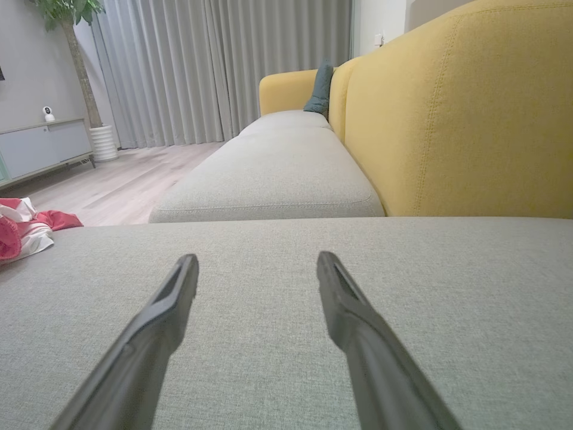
Estimate the distance between the camera and the point at <438, 166>. Use cm. No need to be exact. Number only.
=> 56
Distance, the point at <369, 337> to the point at <131, 131>, in cm? No need to be exact. Number only.
=> 458
Work out how far the point at <67, 48> is from the camera's viewpoint. Use cm. No need to be exact. Number only.
=> 308
Where along the depth axis is the point at <369, 337>, counting from the camera, in cm? No need to be exact. Number only.
=> 7
